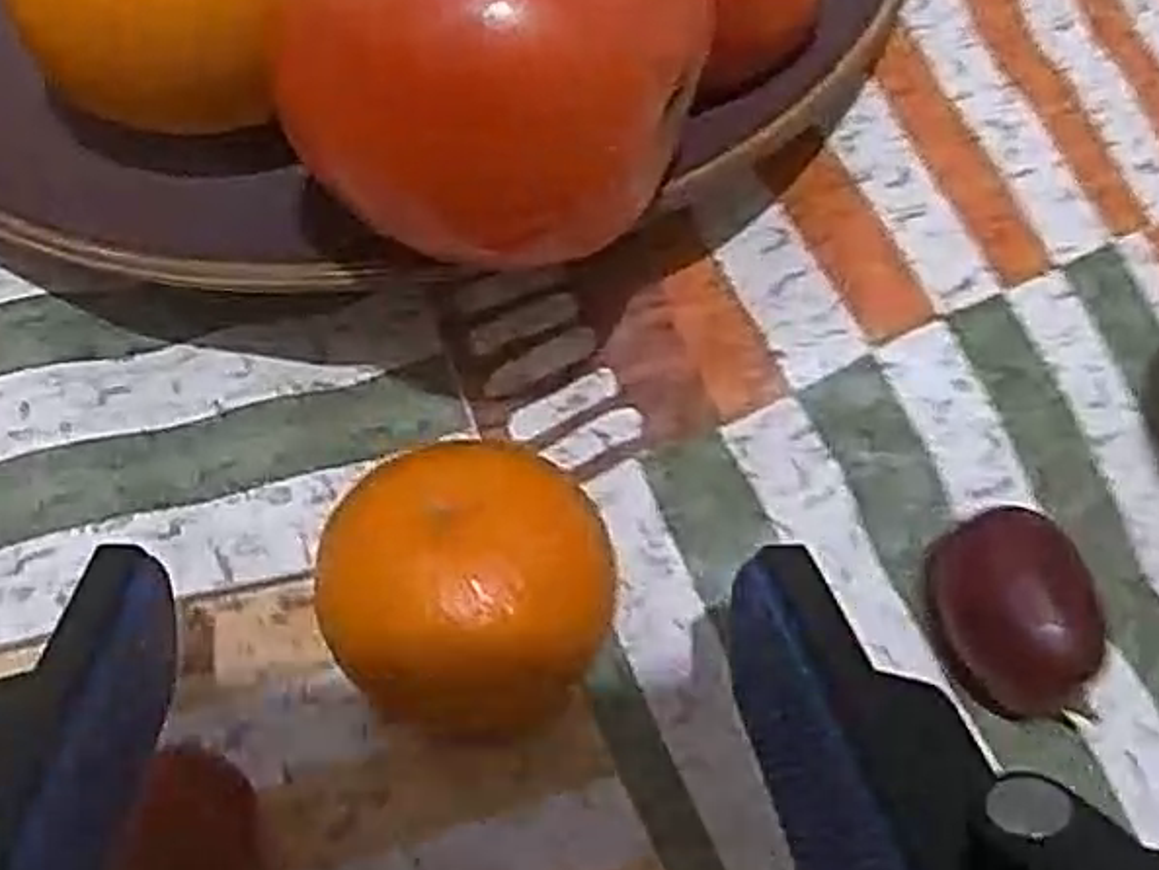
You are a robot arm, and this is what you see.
Prompt: Please report the distance between the lens and the small red fruit at (182, 855). Answer in cm. Digits only.
Response: 12

Prompt: Width of the small mandarin at (465, 582) please. Answer in cm. Digits only.
Response: 3

